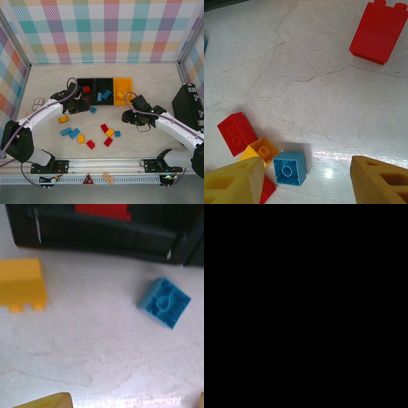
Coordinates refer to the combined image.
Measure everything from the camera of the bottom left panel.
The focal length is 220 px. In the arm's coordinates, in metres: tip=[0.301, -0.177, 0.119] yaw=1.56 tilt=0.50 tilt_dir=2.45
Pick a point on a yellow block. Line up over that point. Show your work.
Yellow block: pixel (16, 284)
Spot straight below the gripper: (97, 355)
Gap right in the image ≈ -0.056 m
Gap up in the image ≈ 0.057 m
Image right, in the arm's axes = (cos(yaw), sin(yaw)) = (cos(1.56), sin(1.56)) = (0.011, 1.000)
Image up, in the arm's axes = (-sin(yaw), cos(yaw)) = (-1.000, 0.011)
Move = gap right × image right + gap up × image up = -0.056 × (0.011, 1.000) + 0.057 × (-1.000, 0.011) = (-0.058, -0.055) m
New position = tip + move = (0.301, -0.177) + (-0.058, -0.055) = (0.243, -0.232) m
Length of the move = √((-0.058)² + (-0.055)²) = 0.080 m
Lined up to begin with (within 0.02 m)? 0.080 ≥ 0.02, so no
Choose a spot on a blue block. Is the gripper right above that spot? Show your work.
Blue block: pixel (164, 301)
Spot straight below the gripper: (97, 355)
Gap right in the image ≈ 0.057 m
Gap up in the image ≈ 0.047 m
Image right, in the arm's axes = (cos(yaw), sin(yaw)) = (cos(1.56), sin(1.56)) = (0.011, 1.000)
Image up, in the arm's axes = (-sin(yaw), cos(yaw)) = (-1.000, 0.011)
Move = gap right × image right + gap up × image up = 0.057 × (0.011, 1.000) + 0.047 × (-1.000, 0.011) = (-0.046, 0.058) m
New position = tip + move = (0.301, -0.177) + (-0.046, 0.058) = (0.255, -0.119) m
Length of the move = √((-0.046)² + 0.058²) = 0.074 m
Lined up (within 0.02 m)? 0.074 ≥ 0.02, so no
